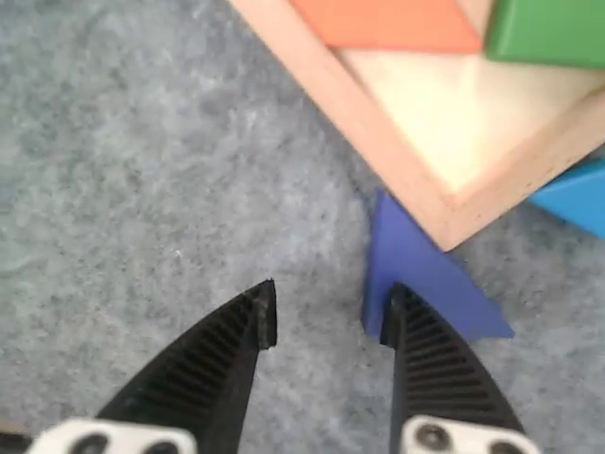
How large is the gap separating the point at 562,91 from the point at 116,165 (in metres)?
0.119

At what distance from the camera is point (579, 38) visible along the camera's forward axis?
9.8cm

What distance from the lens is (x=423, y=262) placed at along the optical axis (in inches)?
5.03

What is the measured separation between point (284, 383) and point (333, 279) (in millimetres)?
45

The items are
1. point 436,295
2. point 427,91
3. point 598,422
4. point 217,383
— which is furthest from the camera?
point 598,422

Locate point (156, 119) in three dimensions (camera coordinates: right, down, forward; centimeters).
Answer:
(-3.7, -2.7, 11.1)

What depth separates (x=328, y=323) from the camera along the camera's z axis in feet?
0.463

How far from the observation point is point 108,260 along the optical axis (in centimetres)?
13.0

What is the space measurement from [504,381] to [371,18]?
0.130m

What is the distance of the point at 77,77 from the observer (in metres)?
0.106

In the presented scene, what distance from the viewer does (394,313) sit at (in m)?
0.111

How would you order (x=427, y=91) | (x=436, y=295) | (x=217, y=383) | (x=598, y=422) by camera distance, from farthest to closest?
(x=598, y=422) > (x=436, y=295) > (x=427, y=91) > (x=217, y=383)

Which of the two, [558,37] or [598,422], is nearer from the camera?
[558,37]

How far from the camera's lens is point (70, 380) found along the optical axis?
15.0cm

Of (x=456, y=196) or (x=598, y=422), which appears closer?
(x=456, y=196)

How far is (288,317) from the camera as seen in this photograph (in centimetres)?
13.9

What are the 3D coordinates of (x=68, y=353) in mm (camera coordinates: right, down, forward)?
(-77, 44, 145)

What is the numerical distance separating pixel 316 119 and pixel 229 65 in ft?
0.084

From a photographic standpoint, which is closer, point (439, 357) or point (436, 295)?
point (439, 357)

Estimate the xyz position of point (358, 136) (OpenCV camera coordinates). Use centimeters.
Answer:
(1.6, -2.2, 11.1)

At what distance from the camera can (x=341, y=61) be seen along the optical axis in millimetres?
106

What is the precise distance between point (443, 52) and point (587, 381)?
0.433 feet

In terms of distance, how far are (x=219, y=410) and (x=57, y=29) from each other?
93 millimetres
